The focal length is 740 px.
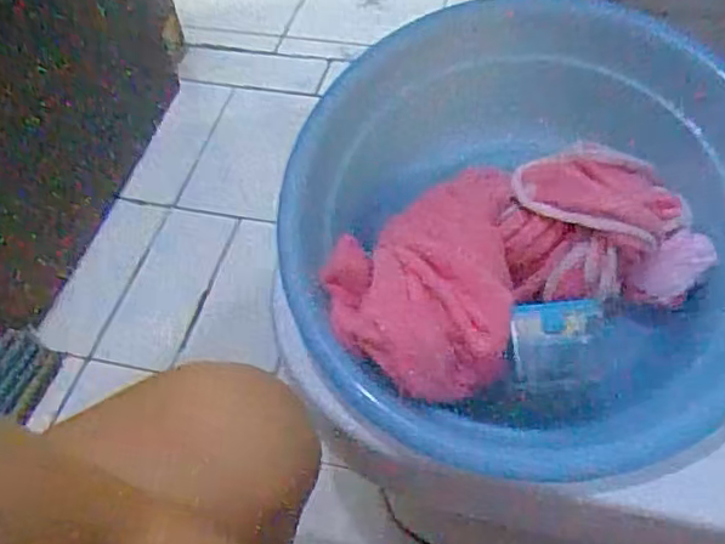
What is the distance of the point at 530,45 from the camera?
1.879ft

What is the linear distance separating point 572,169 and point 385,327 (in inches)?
7.44

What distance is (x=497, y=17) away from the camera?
0.565m

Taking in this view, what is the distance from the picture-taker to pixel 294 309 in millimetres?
548

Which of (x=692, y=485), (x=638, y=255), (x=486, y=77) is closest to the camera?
(x=692, y=485)

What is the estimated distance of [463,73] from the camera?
2.019 feet

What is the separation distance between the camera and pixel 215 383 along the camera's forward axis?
454mm

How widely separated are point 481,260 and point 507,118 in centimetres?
16.9

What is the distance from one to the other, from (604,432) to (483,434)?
3.23 inches

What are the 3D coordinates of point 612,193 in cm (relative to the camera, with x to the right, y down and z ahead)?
(18.4, -5.8, 54.1)

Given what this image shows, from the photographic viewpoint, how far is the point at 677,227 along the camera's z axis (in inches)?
21.65

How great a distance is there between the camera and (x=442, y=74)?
0.626 m

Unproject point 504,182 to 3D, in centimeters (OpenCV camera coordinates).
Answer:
(11.3, -7.1, 58.3)

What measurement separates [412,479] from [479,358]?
0.099 m

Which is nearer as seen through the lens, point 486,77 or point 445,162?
point 486,77

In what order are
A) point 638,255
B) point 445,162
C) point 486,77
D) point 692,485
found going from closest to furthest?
point 692,485
point 638,255
point 486,77
point 445,162

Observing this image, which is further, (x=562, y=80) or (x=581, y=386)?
(x=562, y=80)

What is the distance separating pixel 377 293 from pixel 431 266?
44 mm

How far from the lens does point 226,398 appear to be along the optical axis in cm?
45.6

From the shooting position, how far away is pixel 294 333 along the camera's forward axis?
0.553 metres

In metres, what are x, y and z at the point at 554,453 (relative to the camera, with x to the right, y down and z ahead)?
(0.134, 0.127, 0.512)

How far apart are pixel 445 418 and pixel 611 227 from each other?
0.609ft
